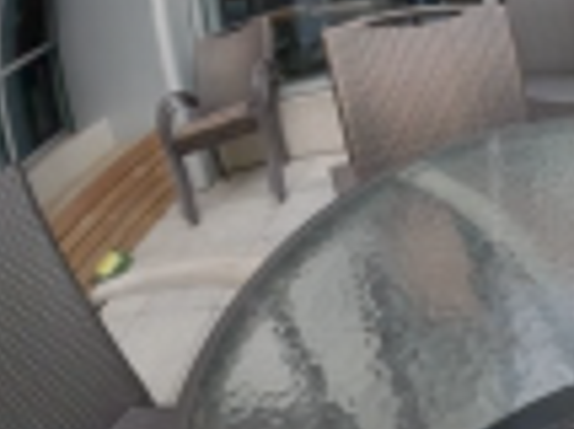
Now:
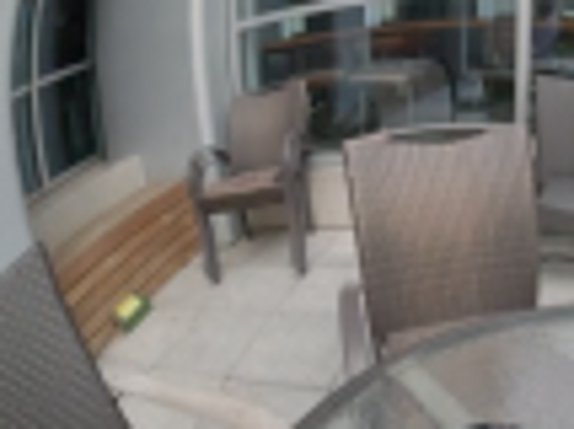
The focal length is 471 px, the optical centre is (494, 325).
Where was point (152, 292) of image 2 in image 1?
[132, 246]
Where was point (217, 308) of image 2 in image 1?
[198, 246]
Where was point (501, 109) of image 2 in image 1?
hidden
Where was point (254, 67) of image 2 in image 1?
[215, 12]
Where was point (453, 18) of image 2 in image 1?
out of view
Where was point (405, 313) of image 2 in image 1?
hidden
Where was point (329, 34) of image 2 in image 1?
out of view
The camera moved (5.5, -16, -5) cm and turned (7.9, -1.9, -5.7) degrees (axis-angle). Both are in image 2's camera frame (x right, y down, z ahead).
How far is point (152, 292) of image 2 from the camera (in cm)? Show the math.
Same point in image 1: (132, 246)
Lens distortion: too large to triangulate
Estimated depth ≈ 220.4 cm
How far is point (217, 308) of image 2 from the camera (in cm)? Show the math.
Same point in image 1: (198, 246)
Lens distortion: too large to triangulate
Estimated depth ≈ 209.0 cm
